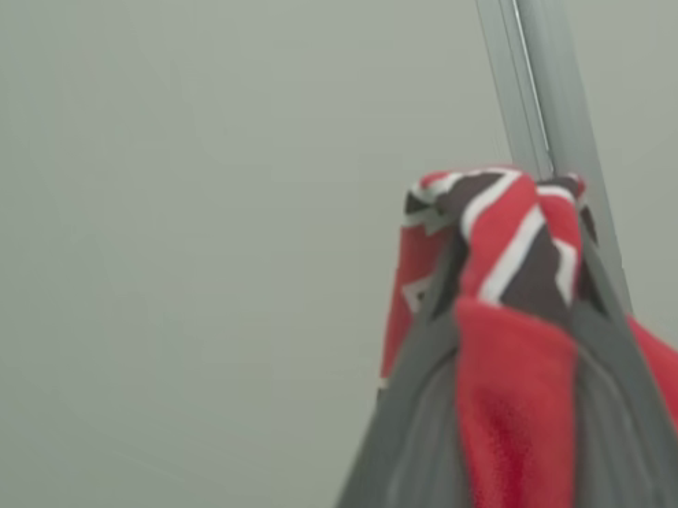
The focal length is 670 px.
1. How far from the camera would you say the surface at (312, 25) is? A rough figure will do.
around 0.49 m
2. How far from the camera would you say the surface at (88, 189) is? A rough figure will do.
around 0.49 m
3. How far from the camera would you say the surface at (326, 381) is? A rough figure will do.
around 0.49 m
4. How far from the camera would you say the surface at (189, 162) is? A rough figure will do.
around 0.49 m
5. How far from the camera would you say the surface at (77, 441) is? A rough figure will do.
around 0.49 m
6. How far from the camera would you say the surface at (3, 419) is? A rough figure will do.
around 0.49 m
